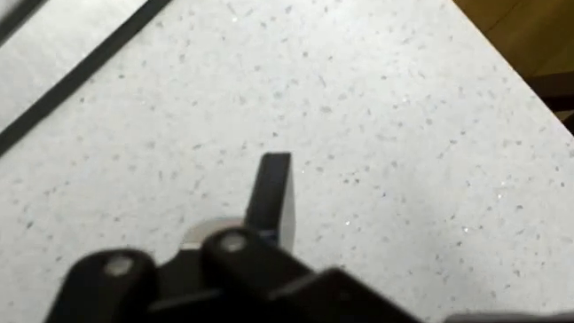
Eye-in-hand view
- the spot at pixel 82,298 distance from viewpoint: 106 mm
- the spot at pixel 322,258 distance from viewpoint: 267 mm
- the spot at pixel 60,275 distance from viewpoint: 258 mm
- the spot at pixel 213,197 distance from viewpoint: 262 mm
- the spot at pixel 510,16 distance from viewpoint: 1184 mm
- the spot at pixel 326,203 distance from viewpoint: 266 mm
